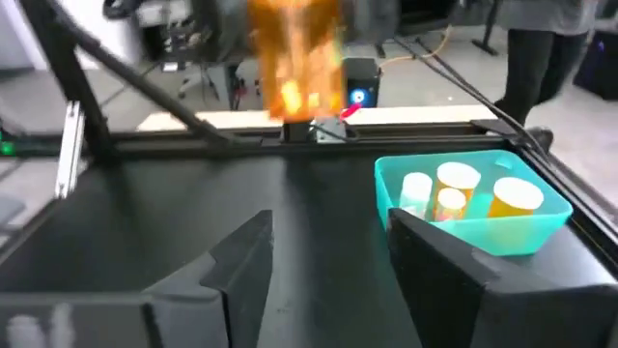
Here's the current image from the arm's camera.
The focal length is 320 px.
Question: Sliding the white cap at pixel x=516, y=191 straight sideways in the image until it meets the bottle at pixel x=415, y=196, which direction would it travel: left or right?
Answer: Left

Question: If every pixel's x is replaced by image width minus x, does the white cap at pixel x=516, y=191 then sit to the right or left of the bottle at pixel x=415, y=196?
Answer: Left

